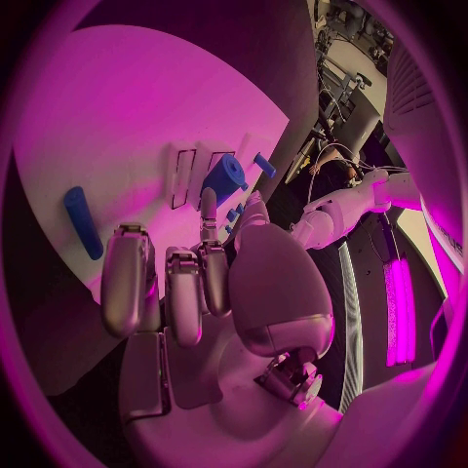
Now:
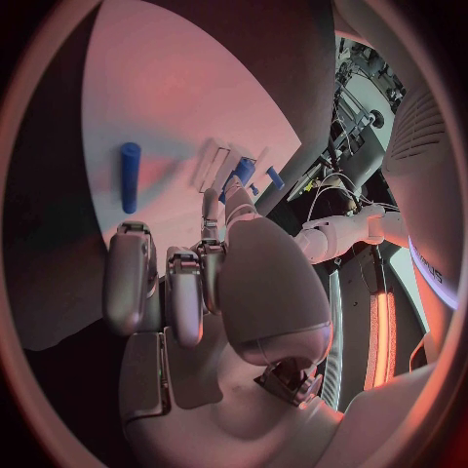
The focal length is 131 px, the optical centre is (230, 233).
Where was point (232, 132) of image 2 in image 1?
[196, 127]
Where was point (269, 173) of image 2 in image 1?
[257, 161]
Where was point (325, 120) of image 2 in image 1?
[311, 89]
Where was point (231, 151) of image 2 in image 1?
[198, 150]
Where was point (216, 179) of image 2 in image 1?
[190, 188]
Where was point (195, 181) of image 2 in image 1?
[166, 198]
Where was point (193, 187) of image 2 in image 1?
[166, 205]
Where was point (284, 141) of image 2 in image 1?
[268, 122]
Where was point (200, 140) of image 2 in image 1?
[156, 151]
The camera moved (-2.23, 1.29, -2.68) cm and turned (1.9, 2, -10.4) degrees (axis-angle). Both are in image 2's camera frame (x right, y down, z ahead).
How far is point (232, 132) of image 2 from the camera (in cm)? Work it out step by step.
Match in image 1: (196, 127)
Lens distortion: too large to triangulate
Depth ≈ 12.9 cm
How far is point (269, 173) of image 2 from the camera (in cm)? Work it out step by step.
Match in image 1: (257, 161)
Lens distortion: too large to triangulate
Depth ≈ 25.0 cm
